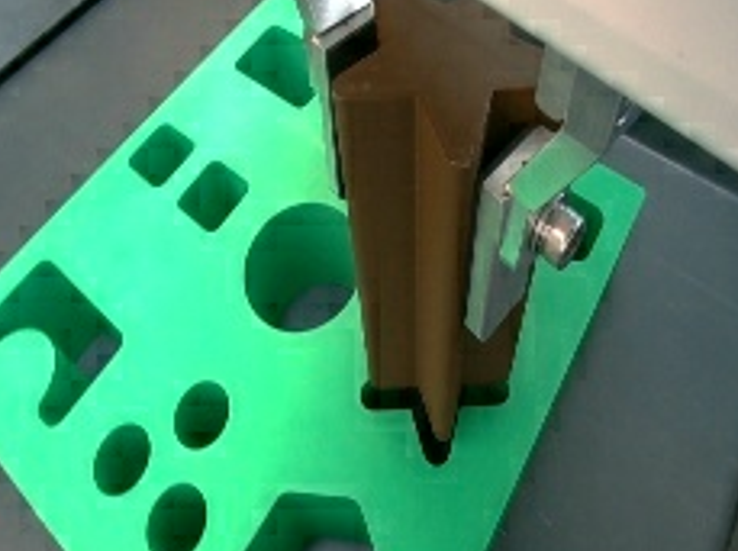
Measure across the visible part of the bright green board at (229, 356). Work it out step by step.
Physical size ≈ 22.9 cm
Opposite edges: (29, 248), (505, 507)
Size in the image = √((505 - 29)² + (507 - 248)²) = 542 px
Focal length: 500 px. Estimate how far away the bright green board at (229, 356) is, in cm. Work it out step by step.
Distance from the camera = focal length × physical size / size in the image = 500 × 22.9 / 542 = 21.1 cm
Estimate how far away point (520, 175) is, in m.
0.106
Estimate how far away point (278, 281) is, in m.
0.255
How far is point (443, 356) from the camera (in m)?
0.149
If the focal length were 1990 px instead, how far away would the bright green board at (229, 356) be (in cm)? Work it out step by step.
Distance from the camera = focal length × physical size / size in the image = 1990 × 22.9 / 542 = 84.1 cm
